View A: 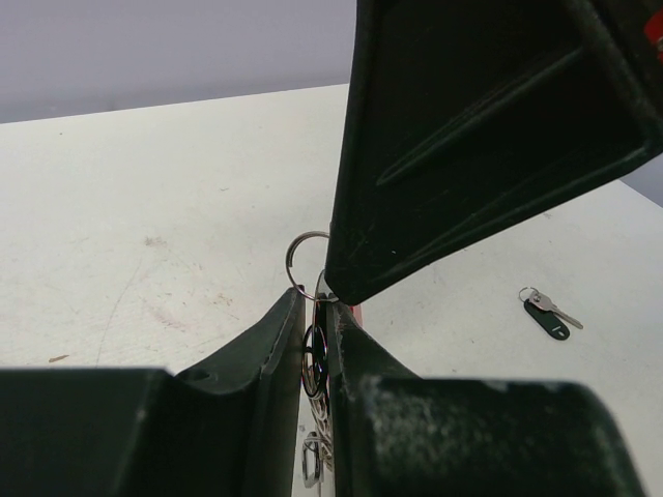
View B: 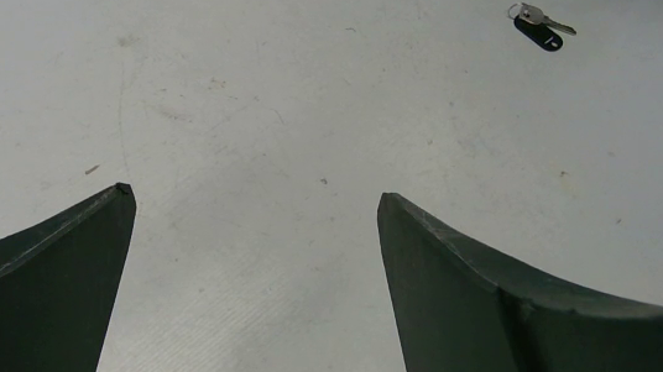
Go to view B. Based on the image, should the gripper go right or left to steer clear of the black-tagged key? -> left
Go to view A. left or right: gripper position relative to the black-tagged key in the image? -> left
